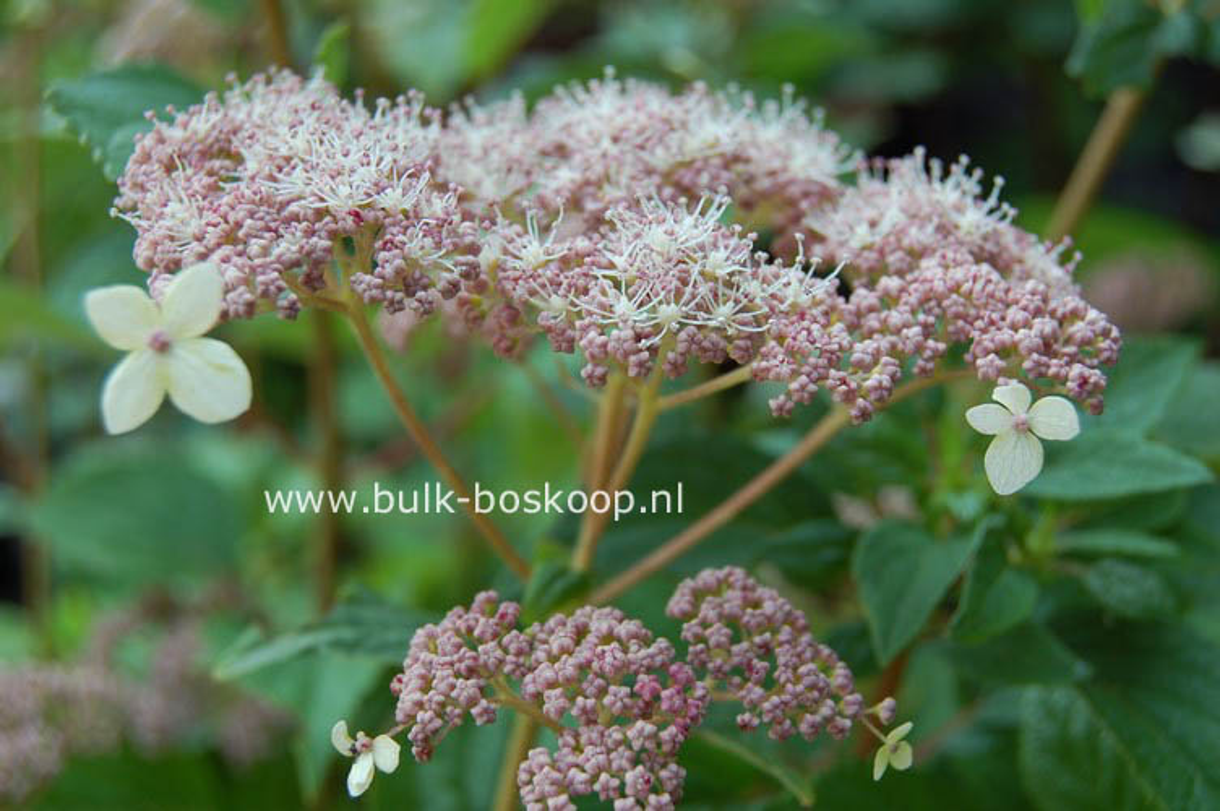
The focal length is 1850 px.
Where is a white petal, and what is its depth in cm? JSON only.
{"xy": [208, 380], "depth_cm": 22.8}
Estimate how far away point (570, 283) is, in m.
0.238
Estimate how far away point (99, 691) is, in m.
0.353
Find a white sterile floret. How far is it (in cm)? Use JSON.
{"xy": [167, 351], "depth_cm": 22.8}
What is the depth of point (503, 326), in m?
0.249
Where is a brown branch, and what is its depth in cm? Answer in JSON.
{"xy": [1095, 161], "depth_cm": 34.8}
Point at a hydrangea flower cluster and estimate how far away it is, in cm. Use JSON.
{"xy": [620, 234], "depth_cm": 24.7}
